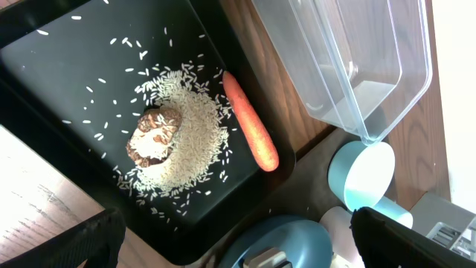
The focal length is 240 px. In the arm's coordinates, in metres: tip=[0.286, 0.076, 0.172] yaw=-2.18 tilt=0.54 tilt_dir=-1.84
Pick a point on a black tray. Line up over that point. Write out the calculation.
Black tray: at (55, 63)
Spot straight below the gripper: (156, 128)
Gap right in the picture ≈ -0.072 m
Gap up in the picture ≈ 0.058 m
Picture right, in the arm's axes = (cos(yaw), sin(yaw)) = (cos(-2.18), sin(-2.18)) = (-0.572, -0.820)
Picture up, in the arm's axes = (-sin(yaw), cos(yaw)) = (0.820, -0.572)
Move = gap right · picture right + gap up · picture up = -0.072 · (-0.572, -0.820) + 0.058 · (0.820, -0.572) = (0.089, 0.026) m
New position = tip + move = (0.286, 0.076) + (0.089, 0.026) = (0.375, 0.102) m
Length of the move = √(0.089² + 0.026²) = 0.093 m
Lined up to begin with (within 0.02 m)? 0.093 ≥ 0.02, so no
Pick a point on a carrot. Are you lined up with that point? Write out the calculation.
Carrot: at (258, 138)
Spot straight below the gripper: (156, 128)
Gap right in the picture ≈ 0.114 m
Gap up in the picture ≈ -0.025 m
Picture right, in the arm's axes = (cos(yaw), sin(yaw)) = (cos(-2.18), sin(-2.18)) = (-0.572, -0.820)
Picture up, in the arm's axes = (-sin(yaw), cos(yaw)) = (0.820, -0.572)
Move = gap right · picture right + gap up · picture up = 0.114 · (-0.572, -0.820) + (-0.025) · (0.820, -0.572) = (-0.086, -0.079) m
New position = tip + move = (0.286, 0.076) + (-0.086, -0.079) = (0.200, -0.003) m
Length of the move = √((-0.086)² + (-0.079)²) = 0.117 m
Lined up (within 0.02 m)? 0.117 ≥ 0.02, so no
